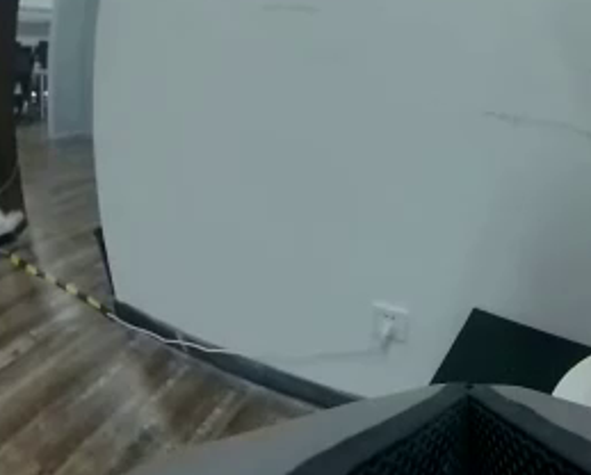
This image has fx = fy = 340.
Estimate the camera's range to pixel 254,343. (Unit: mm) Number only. 1067
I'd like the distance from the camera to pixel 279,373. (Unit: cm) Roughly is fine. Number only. 106
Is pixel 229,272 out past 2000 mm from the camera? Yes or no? No
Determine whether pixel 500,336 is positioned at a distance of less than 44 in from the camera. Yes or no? Yes
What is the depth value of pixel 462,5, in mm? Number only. 486
